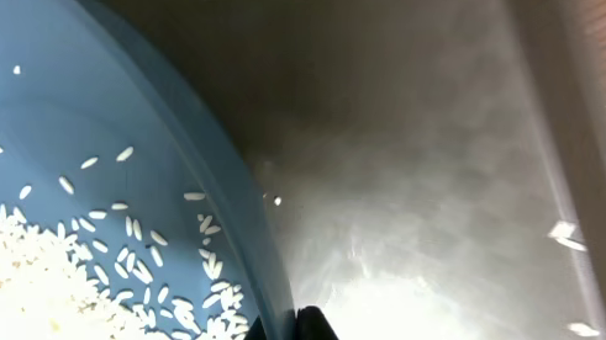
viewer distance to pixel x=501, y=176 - 15 cm.
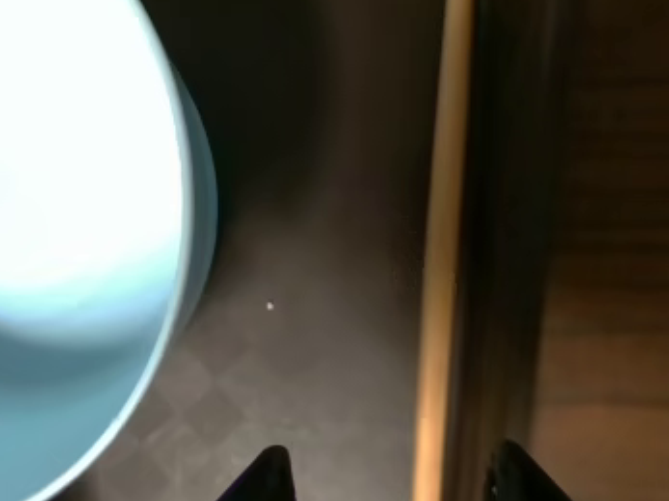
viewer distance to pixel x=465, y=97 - 14 cm.
